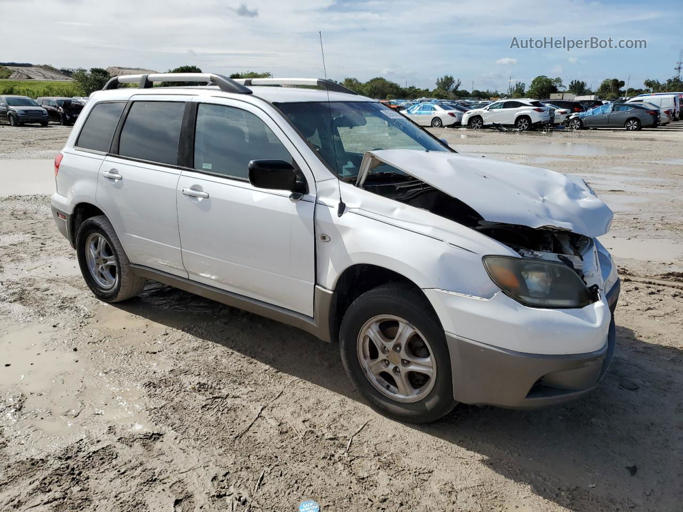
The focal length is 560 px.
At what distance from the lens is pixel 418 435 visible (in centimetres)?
322

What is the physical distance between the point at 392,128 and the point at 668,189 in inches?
335

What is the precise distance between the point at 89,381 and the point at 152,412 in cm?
67

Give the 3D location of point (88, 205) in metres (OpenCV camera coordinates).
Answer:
(-2.27, -0.46, 5.06)

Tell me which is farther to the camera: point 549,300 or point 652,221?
point 652,221

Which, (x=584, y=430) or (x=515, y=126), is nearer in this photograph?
(x=584, y=430)

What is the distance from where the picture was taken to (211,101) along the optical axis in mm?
4133

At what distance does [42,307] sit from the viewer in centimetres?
506

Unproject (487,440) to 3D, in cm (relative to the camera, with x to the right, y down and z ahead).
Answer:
(83, 104, 320)

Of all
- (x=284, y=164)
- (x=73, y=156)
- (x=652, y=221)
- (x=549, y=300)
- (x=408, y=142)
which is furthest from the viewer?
(x=652, y=221)

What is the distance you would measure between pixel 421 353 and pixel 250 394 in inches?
47.1

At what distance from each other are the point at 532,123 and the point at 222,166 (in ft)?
89.8

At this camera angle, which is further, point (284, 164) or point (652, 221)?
point (652, 221)

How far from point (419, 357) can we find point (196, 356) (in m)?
1.82

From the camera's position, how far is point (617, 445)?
312cm

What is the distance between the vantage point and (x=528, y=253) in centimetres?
299

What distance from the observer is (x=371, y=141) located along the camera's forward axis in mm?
4211

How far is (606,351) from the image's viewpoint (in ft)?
9.83

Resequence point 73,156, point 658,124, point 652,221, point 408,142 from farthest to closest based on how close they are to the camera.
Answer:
point 658,124, point 652,221, point 73,156, point 408,142

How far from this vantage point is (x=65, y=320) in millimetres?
4801

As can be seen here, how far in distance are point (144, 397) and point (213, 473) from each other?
973mm

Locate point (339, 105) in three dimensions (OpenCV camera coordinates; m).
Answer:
(-0.01, -1.13, 4.24)

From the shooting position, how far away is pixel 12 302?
16.9 ft
